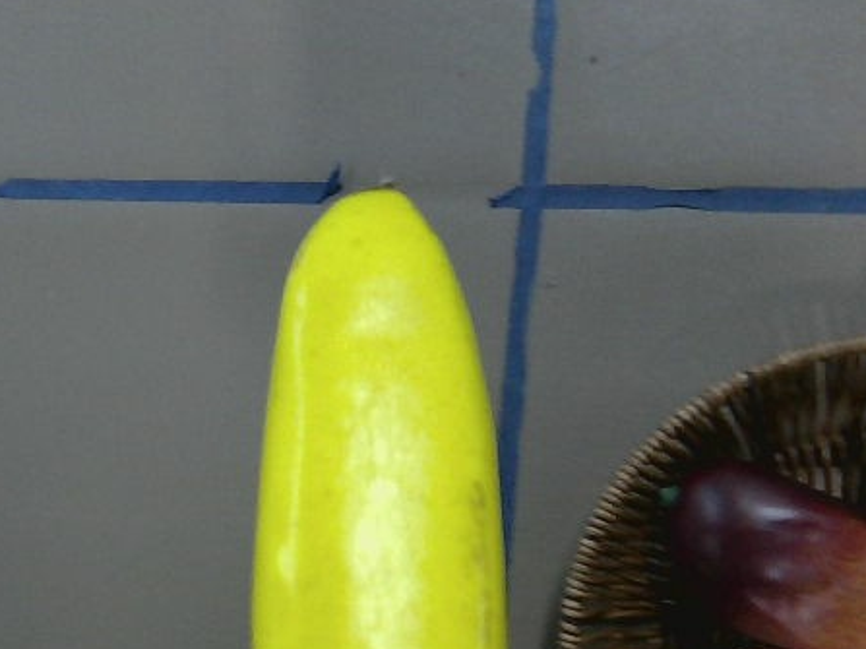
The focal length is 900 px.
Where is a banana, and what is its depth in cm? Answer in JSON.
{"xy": [378, 601], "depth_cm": 12.3}
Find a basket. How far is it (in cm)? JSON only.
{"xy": [812, 417], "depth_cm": 33.7}
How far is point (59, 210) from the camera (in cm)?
44.4
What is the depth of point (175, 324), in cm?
42.9
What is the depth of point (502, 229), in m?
0.388
